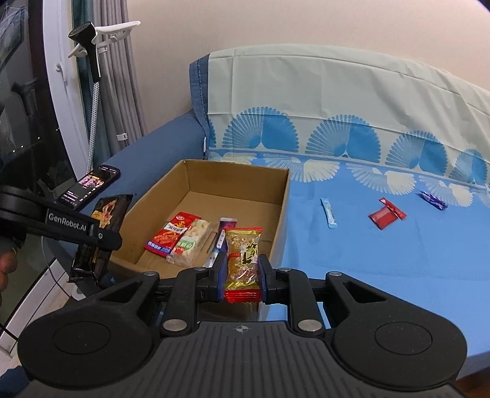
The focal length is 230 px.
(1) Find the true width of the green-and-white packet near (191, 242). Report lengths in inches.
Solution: Roughly 1.9 inches
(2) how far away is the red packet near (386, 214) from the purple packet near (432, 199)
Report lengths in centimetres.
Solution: Roughly 23.0 centimetres
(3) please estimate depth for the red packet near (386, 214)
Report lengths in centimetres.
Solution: Roughly 54.9 centimetres
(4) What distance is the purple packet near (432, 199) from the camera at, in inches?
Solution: Roughly 22.3 inches
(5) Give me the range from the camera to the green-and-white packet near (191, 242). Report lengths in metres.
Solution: Roughly 0.450 metres
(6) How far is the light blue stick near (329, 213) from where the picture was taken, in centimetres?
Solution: Roughly 58.1 centimetres
